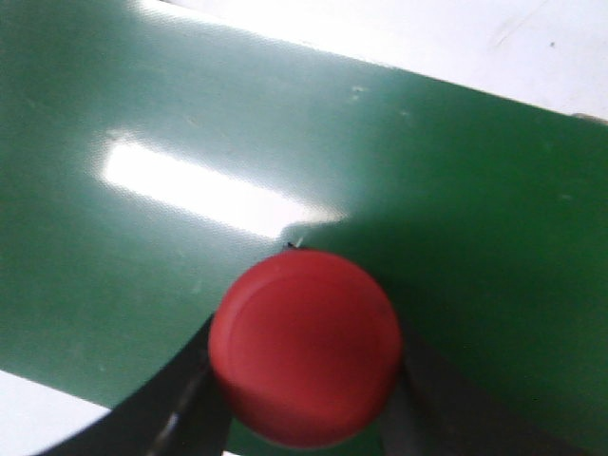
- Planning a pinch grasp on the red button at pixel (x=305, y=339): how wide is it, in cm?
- ~3.5 cm.
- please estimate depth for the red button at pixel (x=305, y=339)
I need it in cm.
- ~8.4 cm.
